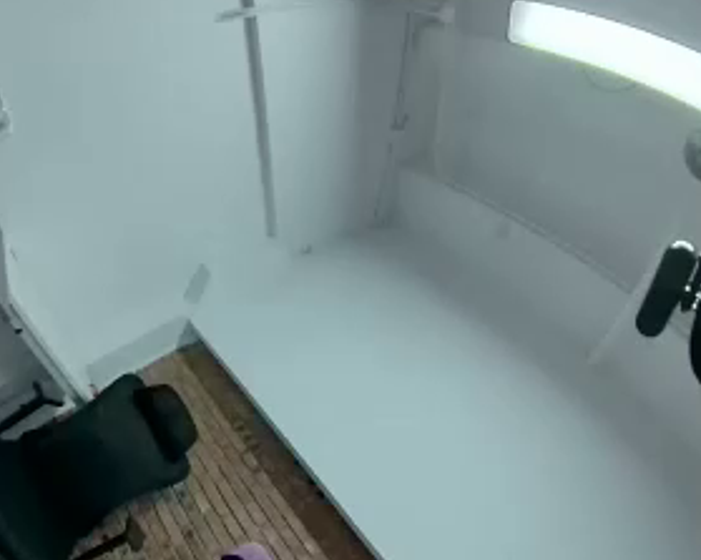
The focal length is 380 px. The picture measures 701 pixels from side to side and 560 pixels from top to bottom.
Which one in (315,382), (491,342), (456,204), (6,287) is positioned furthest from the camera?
(456,204)

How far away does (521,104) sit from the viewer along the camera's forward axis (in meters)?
2.091

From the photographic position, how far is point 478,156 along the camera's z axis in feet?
7.953

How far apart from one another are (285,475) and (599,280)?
6.099ft

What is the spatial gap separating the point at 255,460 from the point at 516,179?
81.73 inches

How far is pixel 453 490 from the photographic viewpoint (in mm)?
1367

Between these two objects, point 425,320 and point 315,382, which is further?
point 425,320

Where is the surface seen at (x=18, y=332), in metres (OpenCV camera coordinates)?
(-1.147, 0.106, 1.029)

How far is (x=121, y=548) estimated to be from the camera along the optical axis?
1099 millimetres

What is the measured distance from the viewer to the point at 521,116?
2.117 meters

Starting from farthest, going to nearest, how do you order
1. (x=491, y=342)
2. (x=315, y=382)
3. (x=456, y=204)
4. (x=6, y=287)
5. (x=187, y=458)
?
(x=456, y=204) > (x=491, y=342) > (x=315, y=382) > (x=187, y=458) > (x=6, y=287)

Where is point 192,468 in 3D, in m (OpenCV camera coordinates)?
(-0.700, 0.828, 1.460)

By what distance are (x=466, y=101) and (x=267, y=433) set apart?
2181 mm

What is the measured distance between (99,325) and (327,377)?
49.88 inches

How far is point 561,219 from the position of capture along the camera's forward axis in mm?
2116

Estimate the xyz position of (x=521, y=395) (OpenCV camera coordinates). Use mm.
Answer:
(840, 506, 1785)

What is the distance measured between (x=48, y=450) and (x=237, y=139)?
1.729 meters

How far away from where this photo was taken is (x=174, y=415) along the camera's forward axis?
1356 millimetres

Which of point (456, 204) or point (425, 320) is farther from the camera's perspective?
point (456, 204)

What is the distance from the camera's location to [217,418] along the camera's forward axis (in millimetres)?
1701

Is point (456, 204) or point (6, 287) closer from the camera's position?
point (6, 287)

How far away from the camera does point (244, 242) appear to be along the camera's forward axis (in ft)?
7.542

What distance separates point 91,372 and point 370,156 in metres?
2.201
